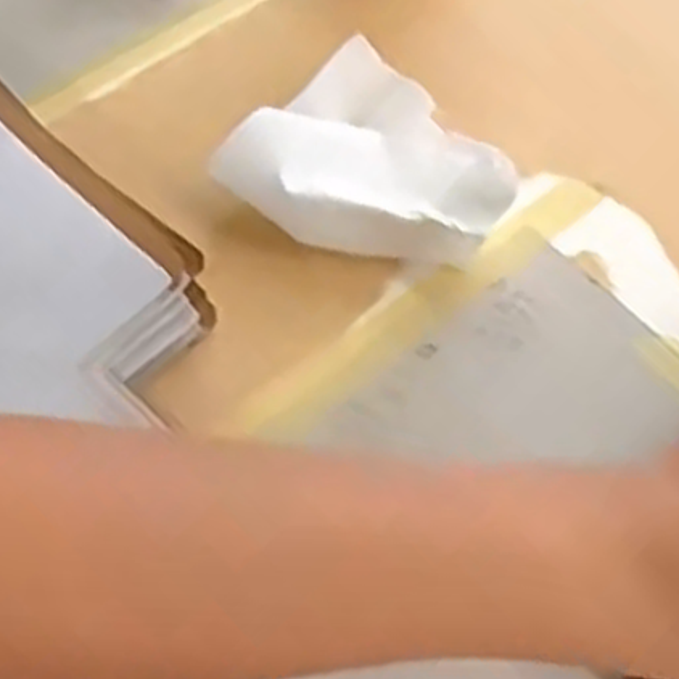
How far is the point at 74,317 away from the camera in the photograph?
433mm

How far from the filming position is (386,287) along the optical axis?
473 millimetres

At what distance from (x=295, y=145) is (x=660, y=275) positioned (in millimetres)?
151

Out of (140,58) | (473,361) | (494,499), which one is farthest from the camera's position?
(140,58)

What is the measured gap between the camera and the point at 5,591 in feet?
0.80

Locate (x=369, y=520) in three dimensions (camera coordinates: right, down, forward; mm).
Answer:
(6, 36, 254)

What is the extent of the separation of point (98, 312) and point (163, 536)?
19.6 cm

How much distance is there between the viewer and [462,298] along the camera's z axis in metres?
0.47

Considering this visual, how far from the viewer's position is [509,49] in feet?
1.79

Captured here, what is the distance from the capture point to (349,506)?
254 mm

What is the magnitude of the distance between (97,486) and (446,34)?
1.152 ft

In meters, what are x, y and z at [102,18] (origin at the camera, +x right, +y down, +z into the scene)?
(-0.104, -0.142, 0.541)

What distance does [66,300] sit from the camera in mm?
437

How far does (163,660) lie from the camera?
26.2 centimetres

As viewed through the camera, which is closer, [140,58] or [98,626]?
[98,626]

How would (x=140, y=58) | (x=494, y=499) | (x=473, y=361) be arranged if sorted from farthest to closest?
(x=140, y=58)
(x=473, y=361)
(x=494, y=499)

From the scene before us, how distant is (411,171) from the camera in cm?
48.1

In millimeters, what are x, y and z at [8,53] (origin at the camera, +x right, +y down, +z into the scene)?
(-142, -124, 532)

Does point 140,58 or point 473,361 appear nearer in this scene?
point 473,361

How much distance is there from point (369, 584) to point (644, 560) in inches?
2.18

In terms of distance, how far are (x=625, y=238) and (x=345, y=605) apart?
275 millimetres

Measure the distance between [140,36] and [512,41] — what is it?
0.541 feet
